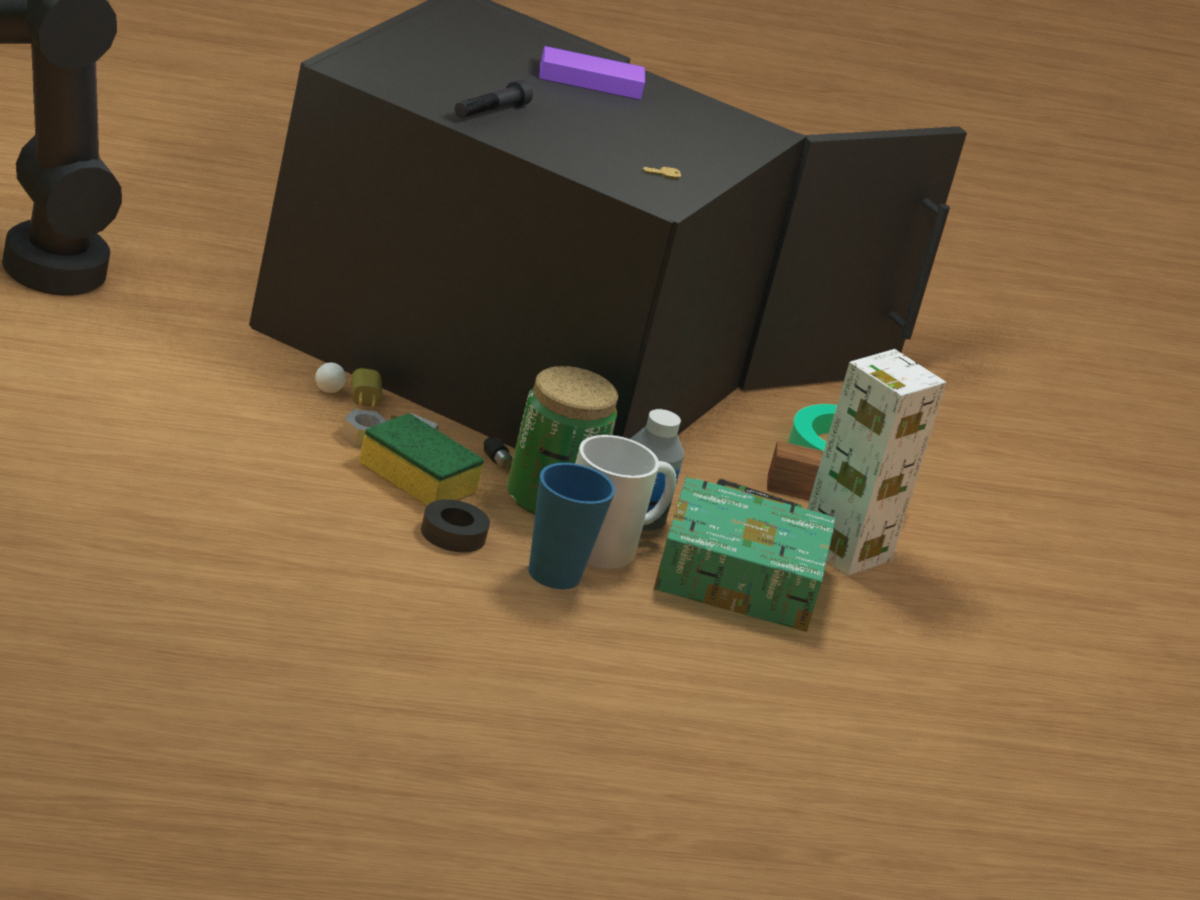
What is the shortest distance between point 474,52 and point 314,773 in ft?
2.99

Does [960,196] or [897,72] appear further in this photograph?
[897,72]

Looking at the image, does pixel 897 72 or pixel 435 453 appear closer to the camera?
pixel 435 453

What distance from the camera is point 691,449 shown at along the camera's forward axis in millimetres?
3532

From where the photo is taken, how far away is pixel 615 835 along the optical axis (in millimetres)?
2924

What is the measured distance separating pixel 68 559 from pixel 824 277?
0.91 meters

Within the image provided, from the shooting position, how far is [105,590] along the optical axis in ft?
10.08

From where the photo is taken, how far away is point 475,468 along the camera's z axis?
3340mm

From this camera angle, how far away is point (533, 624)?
318.1 cm

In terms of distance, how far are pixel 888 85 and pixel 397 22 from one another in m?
1.09

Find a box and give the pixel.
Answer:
(874, 456)

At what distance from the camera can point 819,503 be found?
338.8 centimetres

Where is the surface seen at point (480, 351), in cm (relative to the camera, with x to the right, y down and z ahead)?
(-11.5, -9.5, 343.2)

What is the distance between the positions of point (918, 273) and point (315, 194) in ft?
2.17

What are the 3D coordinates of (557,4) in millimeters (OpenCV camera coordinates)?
(-53, -558, 4473)

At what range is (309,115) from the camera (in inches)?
134.91

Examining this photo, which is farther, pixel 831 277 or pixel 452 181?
pixel 831 277

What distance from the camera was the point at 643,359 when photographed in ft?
11.02

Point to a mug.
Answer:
(628, 497)
